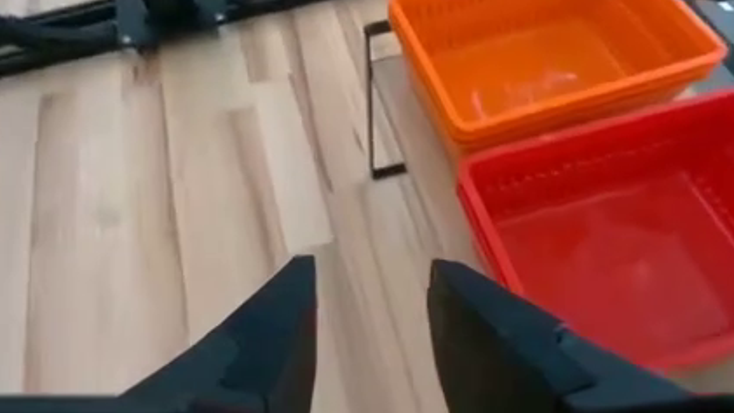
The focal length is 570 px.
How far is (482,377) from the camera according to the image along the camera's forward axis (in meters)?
0.083

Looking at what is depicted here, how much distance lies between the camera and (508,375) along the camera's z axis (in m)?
0.075

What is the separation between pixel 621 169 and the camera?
0.333 metres

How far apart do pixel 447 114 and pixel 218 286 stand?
0.274 m

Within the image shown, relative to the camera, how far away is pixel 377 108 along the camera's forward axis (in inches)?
22.61

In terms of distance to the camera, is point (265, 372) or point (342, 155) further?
point (342, 155)

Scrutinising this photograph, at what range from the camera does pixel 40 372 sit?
444 millimetres

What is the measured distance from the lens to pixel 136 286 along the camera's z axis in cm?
48.0

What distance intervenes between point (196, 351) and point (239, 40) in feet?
2.007

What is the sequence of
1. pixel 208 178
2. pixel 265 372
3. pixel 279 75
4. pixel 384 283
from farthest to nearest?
pixel 279 75, pixel 208 178, pixel 384 283, pixel 265 372

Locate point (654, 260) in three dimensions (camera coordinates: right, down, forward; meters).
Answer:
(0.161, 0.030, 0.329)

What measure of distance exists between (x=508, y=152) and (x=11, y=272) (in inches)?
17.70

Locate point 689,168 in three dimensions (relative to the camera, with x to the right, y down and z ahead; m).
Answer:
(0.191, -0.023, 0.347)

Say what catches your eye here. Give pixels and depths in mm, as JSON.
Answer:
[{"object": "red basket", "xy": [644, 239], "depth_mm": 335}, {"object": "orange basket", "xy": [558, 28], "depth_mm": 417}]

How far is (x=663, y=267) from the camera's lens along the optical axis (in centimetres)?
32.7

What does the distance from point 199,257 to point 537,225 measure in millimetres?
295

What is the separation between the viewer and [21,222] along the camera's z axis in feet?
1.687

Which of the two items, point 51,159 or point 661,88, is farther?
point 51,159
